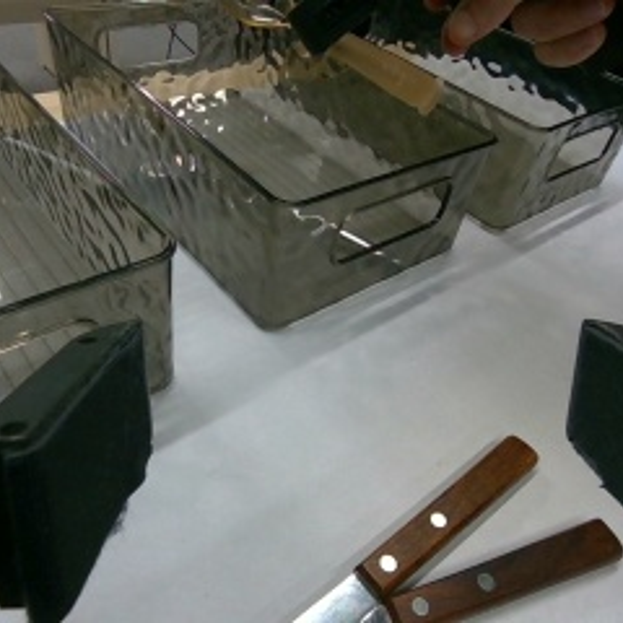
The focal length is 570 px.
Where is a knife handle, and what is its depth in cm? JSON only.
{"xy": [460, 504], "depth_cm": 21.7}
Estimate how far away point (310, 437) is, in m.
0.242
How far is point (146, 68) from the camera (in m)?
0.431
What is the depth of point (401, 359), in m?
0.284
